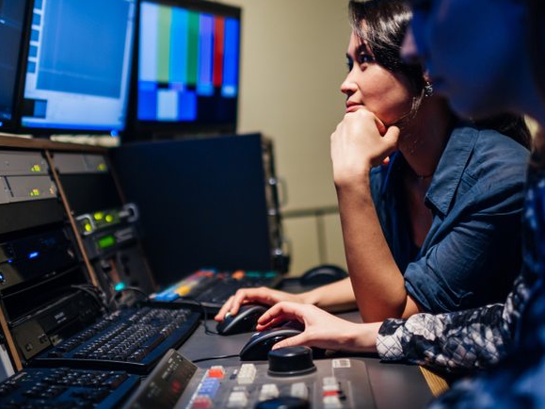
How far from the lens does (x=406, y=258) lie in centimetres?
160

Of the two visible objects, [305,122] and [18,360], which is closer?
[18,360]

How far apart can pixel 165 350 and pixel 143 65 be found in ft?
3.84

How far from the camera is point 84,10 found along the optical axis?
167cm

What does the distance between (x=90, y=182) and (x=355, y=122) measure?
684 mm

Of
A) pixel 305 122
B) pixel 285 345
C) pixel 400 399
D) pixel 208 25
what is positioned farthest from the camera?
pixel 305 122

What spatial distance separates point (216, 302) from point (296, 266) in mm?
1702

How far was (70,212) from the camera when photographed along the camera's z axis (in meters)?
1.44

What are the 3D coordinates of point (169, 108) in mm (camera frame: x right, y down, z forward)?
(-338, -315, 2163)

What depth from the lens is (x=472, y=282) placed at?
4.06 ft

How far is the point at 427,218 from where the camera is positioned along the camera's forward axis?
63.2 inches

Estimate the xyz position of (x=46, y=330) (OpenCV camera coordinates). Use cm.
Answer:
(-40, 22, 116)

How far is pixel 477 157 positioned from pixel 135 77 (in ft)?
3.68

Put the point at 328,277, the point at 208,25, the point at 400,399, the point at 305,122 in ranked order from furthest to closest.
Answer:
the point at 305,122, the point at 208,25, the point at 328,277, the point at 400,399

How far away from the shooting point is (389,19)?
1400mm

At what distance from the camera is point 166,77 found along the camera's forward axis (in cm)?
213

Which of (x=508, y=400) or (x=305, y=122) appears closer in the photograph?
(x=508, y=400)

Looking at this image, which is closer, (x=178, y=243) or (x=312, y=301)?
(x=312, y=301)

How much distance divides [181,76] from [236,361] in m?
1.31

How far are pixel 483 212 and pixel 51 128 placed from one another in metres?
1.02

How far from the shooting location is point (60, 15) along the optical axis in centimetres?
157

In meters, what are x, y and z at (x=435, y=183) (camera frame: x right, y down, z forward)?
(0.32, -0.04, 1.34)

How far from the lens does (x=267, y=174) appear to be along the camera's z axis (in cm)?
198
